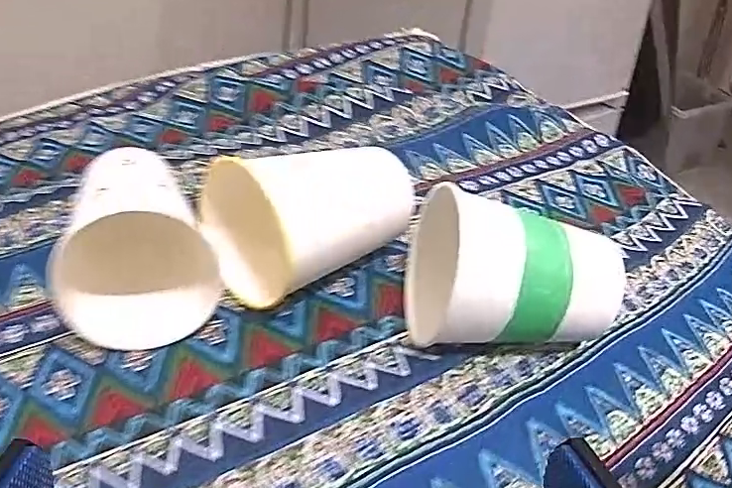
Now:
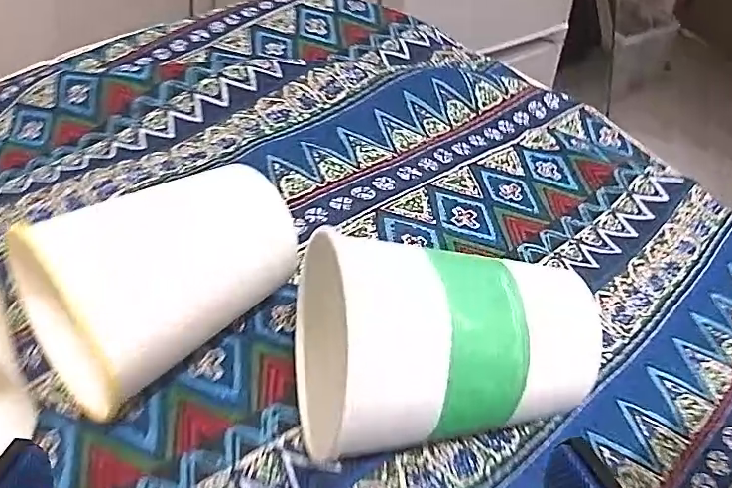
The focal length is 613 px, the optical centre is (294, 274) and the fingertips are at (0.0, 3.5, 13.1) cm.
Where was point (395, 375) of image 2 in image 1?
[487, 275]
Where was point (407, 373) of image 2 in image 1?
[494, 275]
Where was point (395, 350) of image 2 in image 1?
[488, 259]
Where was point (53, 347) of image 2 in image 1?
[225, 261]
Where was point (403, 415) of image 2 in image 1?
[489, 305]
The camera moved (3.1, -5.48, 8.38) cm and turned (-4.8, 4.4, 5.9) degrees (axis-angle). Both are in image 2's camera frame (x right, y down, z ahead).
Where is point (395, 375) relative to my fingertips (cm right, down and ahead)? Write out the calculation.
Same point in image 1: (487, 275)
Lens distortion: small
Without the rotation = (487, 275) rotated by (4.8, -4.4, -5.9) degrees = (434, 207)
Shift in y = 207 - 375 = -168 px
Pixels from centre = 207 - 274 = -67 px
Depth = (focal length * move down - pixels from centre * move ahead) / shift = (613 * (-5.48) - (-67) * 8.38) / (-168) = (-3359.24 - (-561.46)) / (-168) = -2797.78 / (-168) = 16.7 cm
Right of the camera = (x - centre x) * depth / focal length = (395 - 294) * 16.7 / 613 = 2.8 cm
Down from the camera = (y - centre y) * depth / focal length = (375 - 274) * 16.7 / 613 = 2.8 cm
Offset = (right, down, depth) - fingertips = (2.8, 2.8, 16.7) - (0.0, 3.5, 13.1) = (2.8, -0.7, 3.6) cm
If I closed now, would that point be between the fingertips? no
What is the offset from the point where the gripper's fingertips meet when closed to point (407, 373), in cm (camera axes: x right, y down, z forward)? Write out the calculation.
Same point in image 1: (494, 275)
Lens distortion: small
Without the rotation = (494, 275) rotated by (4.8, -4.4, -5.9) degrees = (440, 206)
Shift in y = 206 - 373 = -167 px
Pixels from centre = 206 - 274 = -68 px
Depth = (focal length * move down - pixels from centre * move ahead) / shift = (613 * (-5.48) - (-68) * 8.38) / (-167) = (-3359.24 - (-569.84)) / (-167) = -2789.4 / (-167) = 16.7 cm
Right of the camera = (x - centre x) * depth / focal length = (407 - 294) * 16.7 / 613 = 3.1 cm
Down from the camera = (y - centre y) * depth / focal length = (373 - 274) * 16.7 / 613 = 2.7 cm
Offset = (right, down, depth) - fingertips = (3.1, 2.7, 16.7) - (0.0, 3.5, 13.1) = (3.1, -0.8, 3.6) cm
If I closed now, would that point be between the fingertips? no
